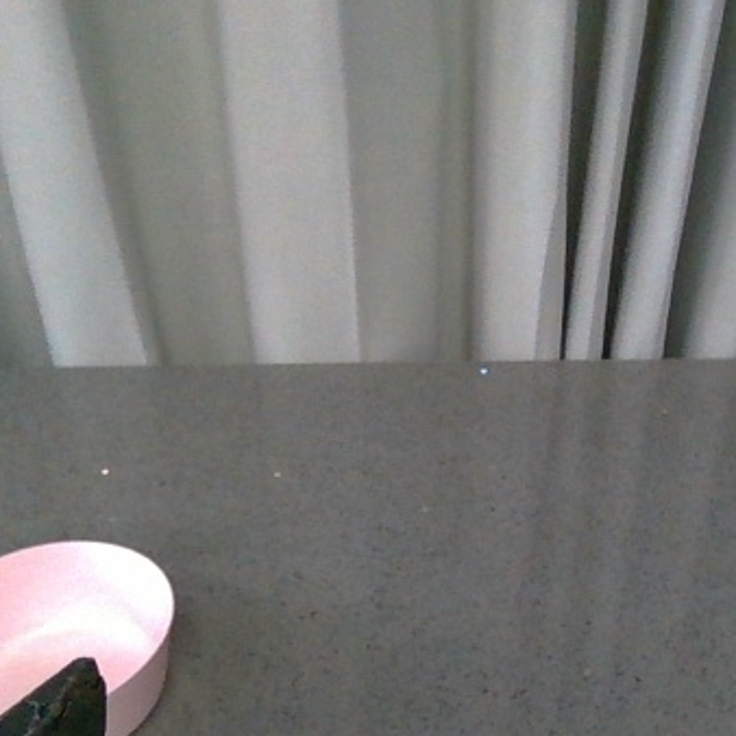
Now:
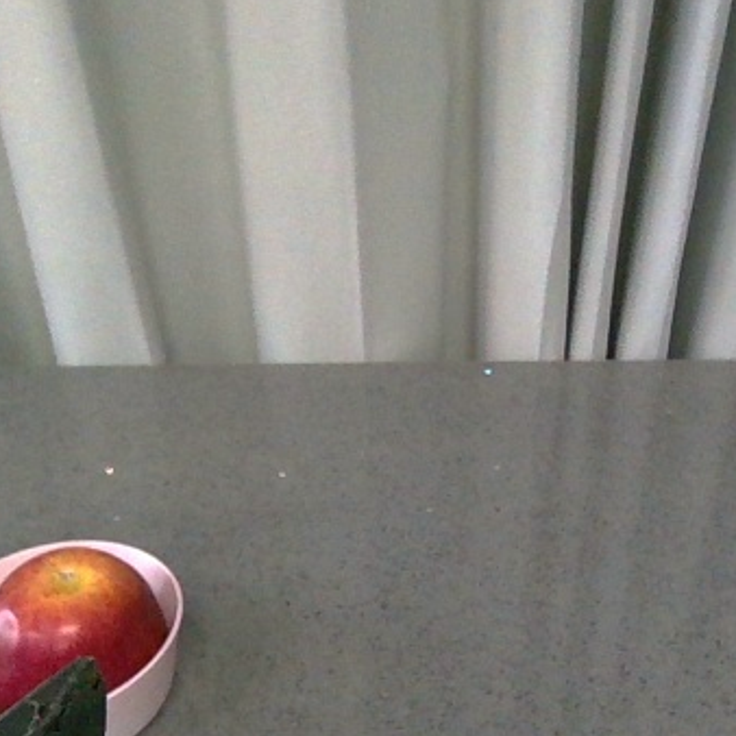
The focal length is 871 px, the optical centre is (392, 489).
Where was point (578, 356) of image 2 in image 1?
[573, 355]
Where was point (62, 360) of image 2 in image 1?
[57, 361]
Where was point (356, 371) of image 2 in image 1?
[351, 371]
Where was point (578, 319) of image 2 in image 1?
[573, 317]
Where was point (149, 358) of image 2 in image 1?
[144, 359]
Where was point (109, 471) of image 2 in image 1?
[105, 472]
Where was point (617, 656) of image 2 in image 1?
[612, 655]
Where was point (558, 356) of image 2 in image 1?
[554, 355]
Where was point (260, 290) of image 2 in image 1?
[255, 290]
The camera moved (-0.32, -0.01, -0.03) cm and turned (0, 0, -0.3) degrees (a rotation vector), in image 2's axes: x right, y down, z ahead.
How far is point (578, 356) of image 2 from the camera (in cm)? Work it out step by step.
Match in image 1: (573, 355)
Lens distortion: small
Corrected for the turn = (573, 355) rotated by (0, 0, 0.3) degrees = (574, 356)
Shift in x = 574 - 578 = -4 px, too small to triangulate
Estimated depth ≈ 71.6 cm
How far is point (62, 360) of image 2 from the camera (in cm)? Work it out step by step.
Match in image 1: (57, 361)
Lens distortion: small
Corrected for the turn = (57, 361) rotated by (0, 0, 0.3) degrees = (58, 359)
Shift in x = 58 - 62 = -4 px, too small to triangulate
Estimated depth ≈ 73.4 cm
